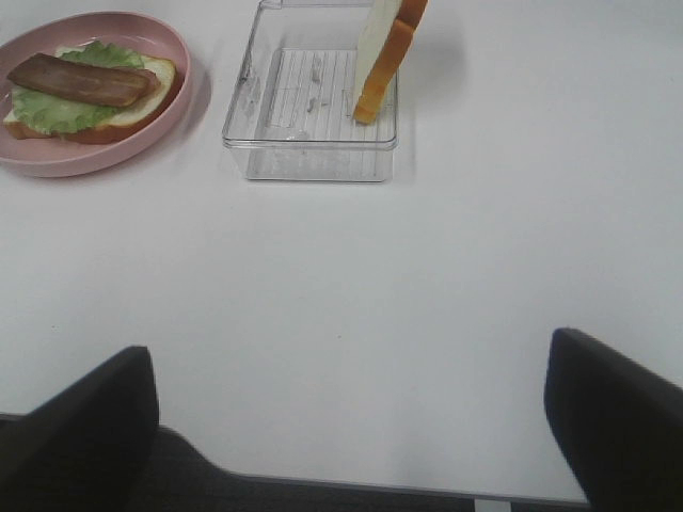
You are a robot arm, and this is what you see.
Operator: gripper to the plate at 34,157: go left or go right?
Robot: Easy: left.
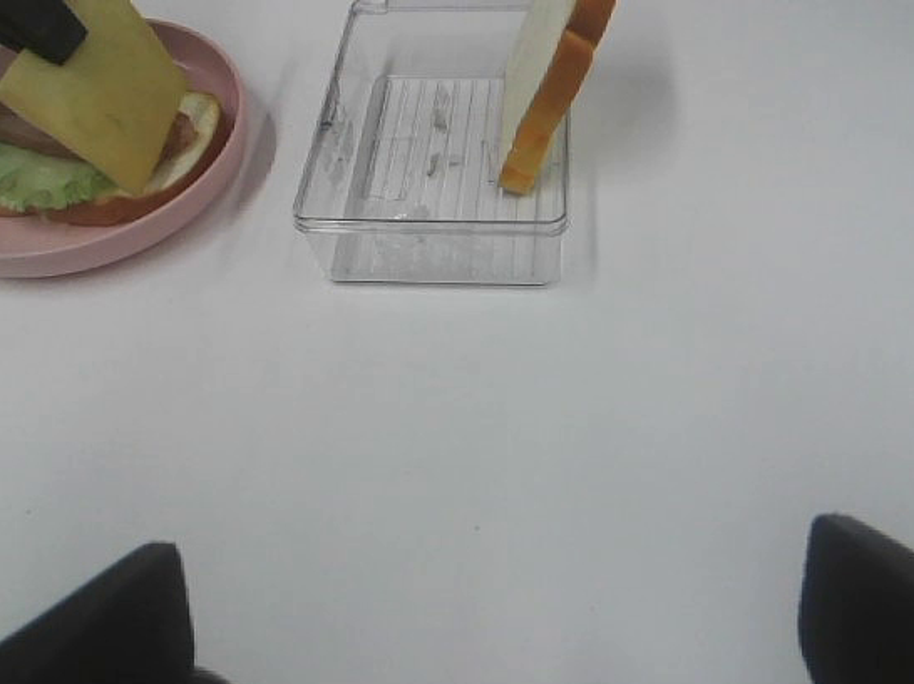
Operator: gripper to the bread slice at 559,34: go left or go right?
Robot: Easy: right.
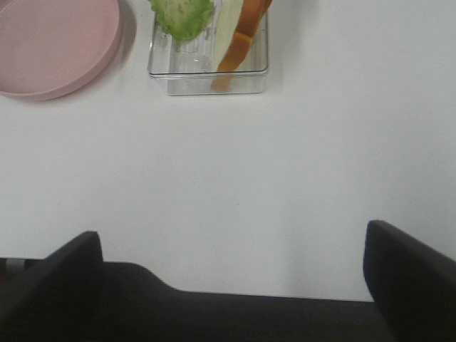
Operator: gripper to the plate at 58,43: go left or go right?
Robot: Easy: left.
